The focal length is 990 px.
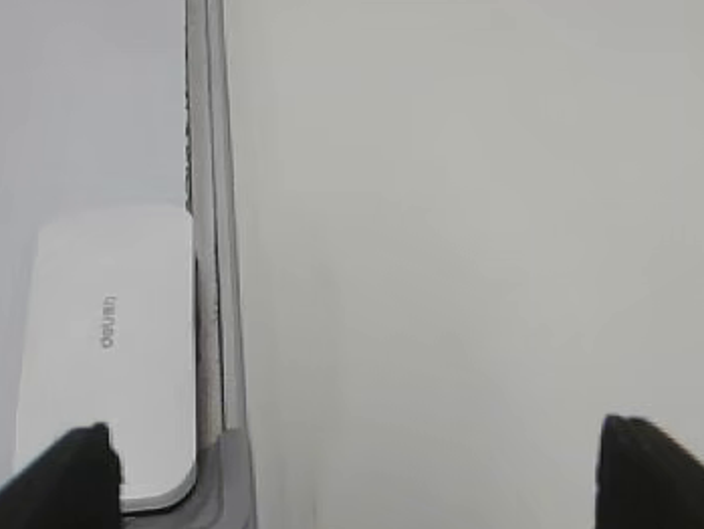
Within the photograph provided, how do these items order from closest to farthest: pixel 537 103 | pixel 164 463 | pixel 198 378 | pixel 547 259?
1. pixel 164 463
2. pixel 198 378
3. pixel 547 259
4. pixel 537 103

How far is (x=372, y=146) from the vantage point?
47.4 cm

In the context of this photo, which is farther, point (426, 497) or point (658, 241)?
point (658, 241)

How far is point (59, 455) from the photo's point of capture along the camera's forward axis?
0.107 m

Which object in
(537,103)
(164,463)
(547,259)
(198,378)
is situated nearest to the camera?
(164,463)

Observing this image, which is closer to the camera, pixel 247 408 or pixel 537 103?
pixel 247 408

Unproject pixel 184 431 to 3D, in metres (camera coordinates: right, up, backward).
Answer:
(-0.058, -0.058, -0.344)

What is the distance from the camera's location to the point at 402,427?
1.250 feet

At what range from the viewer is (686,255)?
43.3 cm

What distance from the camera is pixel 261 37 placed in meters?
0.524

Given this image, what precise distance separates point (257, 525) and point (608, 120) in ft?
0.867

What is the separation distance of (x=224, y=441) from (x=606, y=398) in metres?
0.150

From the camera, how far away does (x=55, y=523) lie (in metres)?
0.095

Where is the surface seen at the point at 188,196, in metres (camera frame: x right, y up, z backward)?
(-0.072, 0.030, -0.441)

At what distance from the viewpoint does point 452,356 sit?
0.401 m

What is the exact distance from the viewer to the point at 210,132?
468mm

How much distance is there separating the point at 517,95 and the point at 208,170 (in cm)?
16.0

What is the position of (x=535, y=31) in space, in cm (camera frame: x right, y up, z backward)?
(9.7, 12.3, -52.6)

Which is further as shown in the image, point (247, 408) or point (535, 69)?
point (535, 69)

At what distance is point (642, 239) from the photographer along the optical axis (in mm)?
439

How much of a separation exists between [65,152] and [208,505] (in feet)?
0.640

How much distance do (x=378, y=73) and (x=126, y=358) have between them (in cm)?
21.5

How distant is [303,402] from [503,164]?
15.7cm
